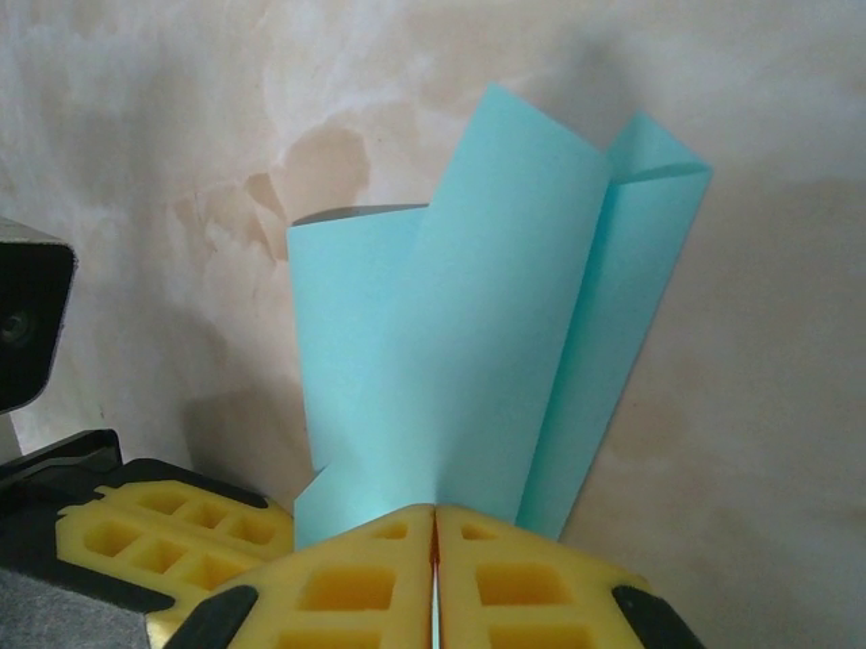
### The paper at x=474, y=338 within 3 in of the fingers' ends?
Yes

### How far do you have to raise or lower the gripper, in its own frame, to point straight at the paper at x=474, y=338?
1.3 in up

